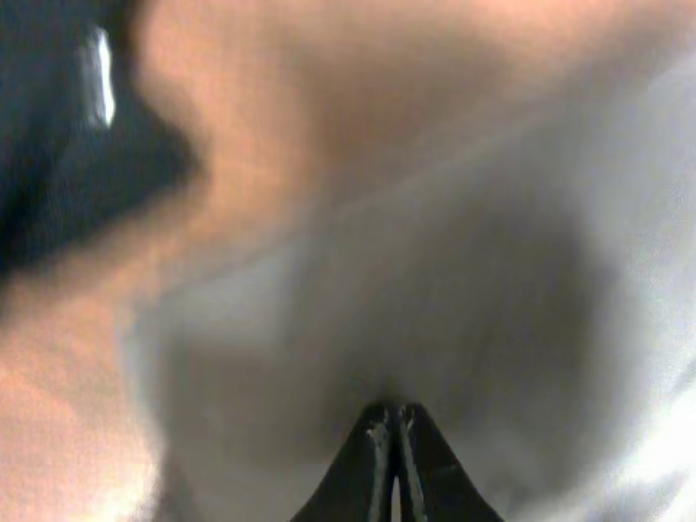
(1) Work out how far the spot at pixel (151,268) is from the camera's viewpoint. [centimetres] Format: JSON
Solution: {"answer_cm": 14.3}
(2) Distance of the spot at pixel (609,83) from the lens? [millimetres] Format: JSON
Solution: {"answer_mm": 175}
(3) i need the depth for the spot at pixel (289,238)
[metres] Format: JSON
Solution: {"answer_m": 0.151}
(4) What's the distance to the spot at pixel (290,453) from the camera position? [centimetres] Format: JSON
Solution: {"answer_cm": 14.0}
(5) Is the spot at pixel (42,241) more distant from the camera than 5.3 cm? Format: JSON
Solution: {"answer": true}
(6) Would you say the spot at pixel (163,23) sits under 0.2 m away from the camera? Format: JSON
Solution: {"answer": true}
